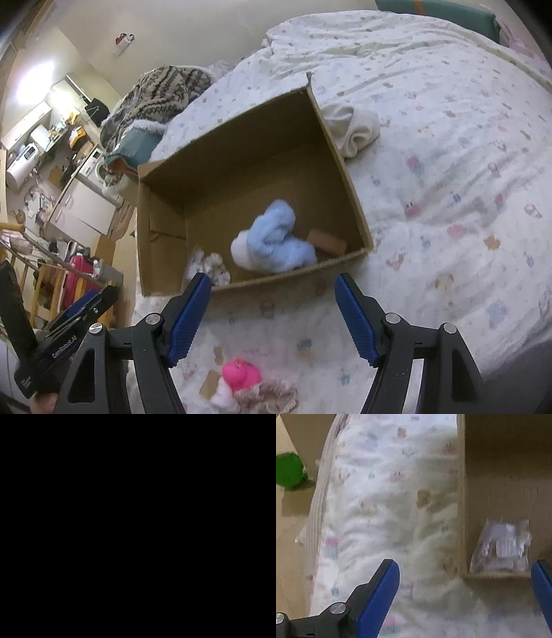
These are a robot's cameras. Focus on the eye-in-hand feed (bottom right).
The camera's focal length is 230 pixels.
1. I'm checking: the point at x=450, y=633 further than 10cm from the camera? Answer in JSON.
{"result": true}
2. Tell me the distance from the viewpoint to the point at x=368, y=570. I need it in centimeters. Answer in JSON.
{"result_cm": 27.0}
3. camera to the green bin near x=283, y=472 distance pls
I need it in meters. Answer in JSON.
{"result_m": 1.006}
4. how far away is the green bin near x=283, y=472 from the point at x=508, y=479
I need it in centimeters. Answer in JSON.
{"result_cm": 109.4}
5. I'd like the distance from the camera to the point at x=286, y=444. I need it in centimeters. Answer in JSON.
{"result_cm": 143.7}
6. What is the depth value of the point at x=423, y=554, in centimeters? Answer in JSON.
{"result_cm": 28.5}
